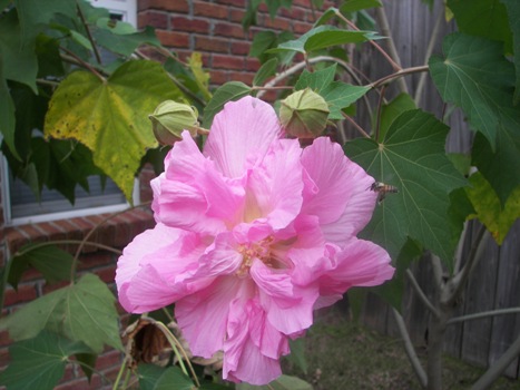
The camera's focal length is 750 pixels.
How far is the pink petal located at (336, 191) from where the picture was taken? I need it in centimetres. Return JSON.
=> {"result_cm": 34.2}
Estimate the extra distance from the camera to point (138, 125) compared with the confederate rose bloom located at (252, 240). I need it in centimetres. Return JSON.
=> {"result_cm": 22.0}
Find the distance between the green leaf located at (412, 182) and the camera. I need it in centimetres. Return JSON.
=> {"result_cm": 41.9}
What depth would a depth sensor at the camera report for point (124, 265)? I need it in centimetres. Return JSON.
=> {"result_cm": 35.5}
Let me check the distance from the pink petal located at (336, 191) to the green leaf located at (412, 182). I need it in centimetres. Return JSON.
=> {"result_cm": 9.2}
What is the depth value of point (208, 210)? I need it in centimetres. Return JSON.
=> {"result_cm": 34.0}
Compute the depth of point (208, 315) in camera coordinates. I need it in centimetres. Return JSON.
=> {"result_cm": 34.9}
